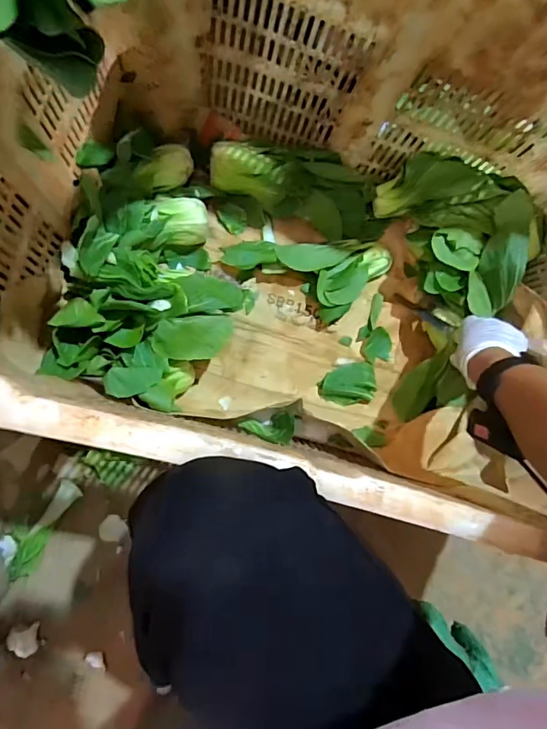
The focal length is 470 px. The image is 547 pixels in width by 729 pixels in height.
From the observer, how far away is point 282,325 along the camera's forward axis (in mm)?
672

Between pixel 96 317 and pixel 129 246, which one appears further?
pixel 129 246

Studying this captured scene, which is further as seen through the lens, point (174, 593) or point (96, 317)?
point (96, 317)

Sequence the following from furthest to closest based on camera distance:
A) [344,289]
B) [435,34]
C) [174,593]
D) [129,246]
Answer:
[344,289] → [129,246] → [435,34] → [174,593]

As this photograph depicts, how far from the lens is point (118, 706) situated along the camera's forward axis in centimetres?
60.8

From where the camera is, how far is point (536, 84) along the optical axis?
46.0 centimetres

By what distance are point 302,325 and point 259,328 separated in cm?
6.2

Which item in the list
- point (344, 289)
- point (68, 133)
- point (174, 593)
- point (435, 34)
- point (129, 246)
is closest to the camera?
point (174, 593)

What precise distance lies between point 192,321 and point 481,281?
38.8 cm

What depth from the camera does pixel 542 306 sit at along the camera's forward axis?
59.1 cm

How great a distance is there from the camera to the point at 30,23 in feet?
0.804

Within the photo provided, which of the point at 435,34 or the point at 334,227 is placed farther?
the point at 334,227

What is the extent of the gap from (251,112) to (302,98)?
0.082 meters

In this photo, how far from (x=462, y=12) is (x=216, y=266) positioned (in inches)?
15.10

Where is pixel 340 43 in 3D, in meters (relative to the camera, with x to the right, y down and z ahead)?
(0.068, -0.329, 0.479)

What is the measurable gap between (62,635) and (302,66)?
75.7 centimetres

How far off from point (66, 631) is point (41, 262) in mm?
472

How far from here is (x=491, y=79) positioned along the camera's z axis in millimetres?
465

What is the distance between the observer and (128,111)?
1.941 ft

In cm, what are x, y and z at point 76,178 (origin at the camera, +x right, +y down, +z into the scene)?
(-23.2, -21.9, 54.9)

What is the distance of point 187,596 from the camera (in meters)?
0.286

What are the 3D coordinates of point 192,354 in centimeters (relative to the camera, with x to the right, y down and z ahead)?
(-9.8, -1.2, 56.6)

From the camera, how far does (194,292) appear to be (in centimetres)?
54.9
